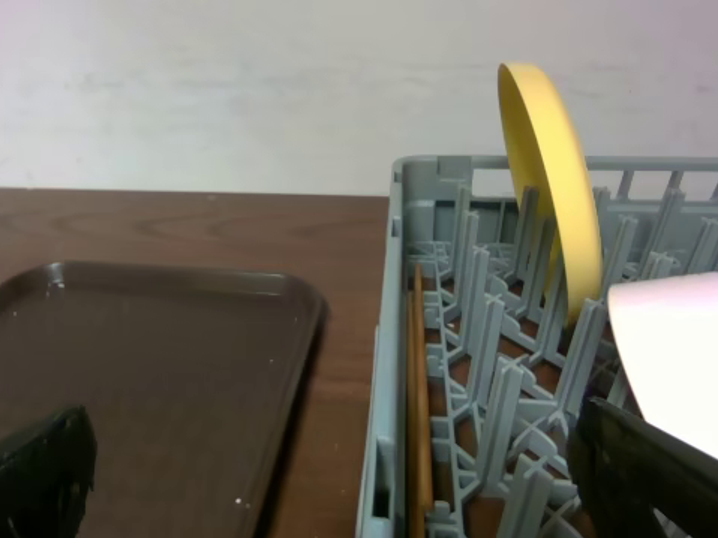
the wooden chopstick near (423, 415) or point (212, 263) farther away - point (212, 263)
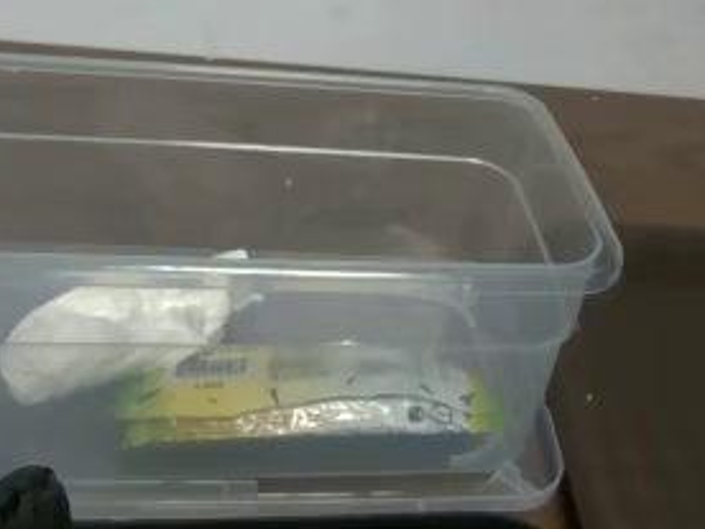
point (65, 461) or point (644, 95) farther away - point (644, 95)
